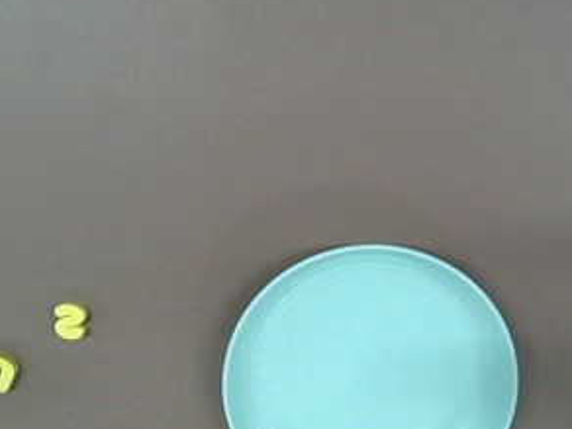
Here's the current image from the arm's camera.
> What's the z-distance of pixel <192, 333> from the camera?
Approx. 20.6 inches
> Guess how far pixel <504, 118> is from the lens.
Approx. 19.1 inches
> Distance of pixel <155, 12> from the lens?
Approx. 19.3 inches
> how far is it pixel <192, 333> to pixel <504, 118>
Approx. 10.0 inches
